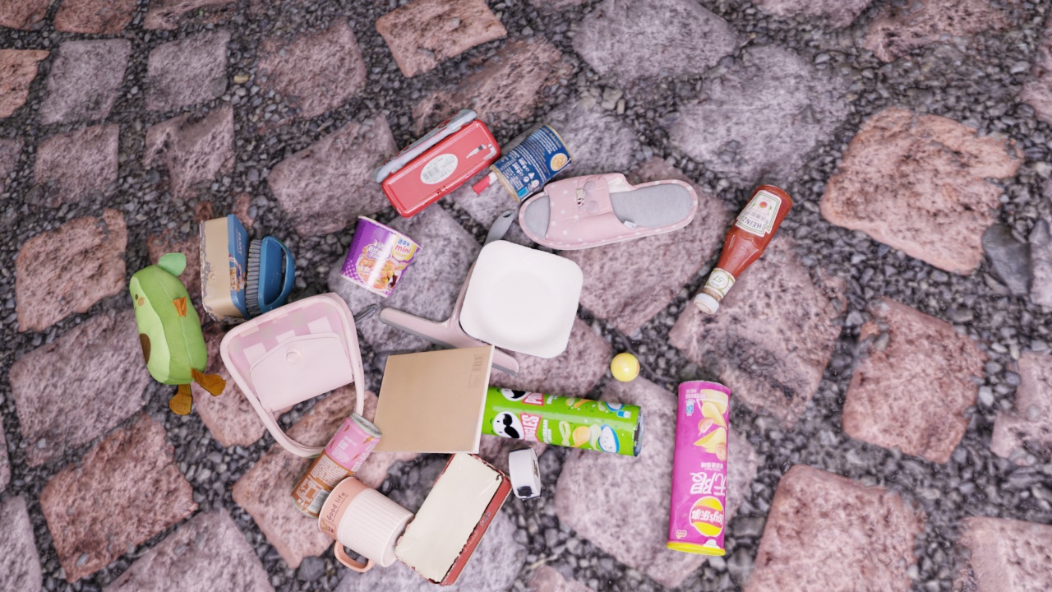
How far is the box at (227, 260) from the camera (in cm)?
123.5
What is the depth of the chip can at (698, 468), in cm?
96.9
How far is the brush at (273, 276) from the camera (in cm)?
123.2
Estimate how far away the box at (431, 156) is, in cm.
126.0
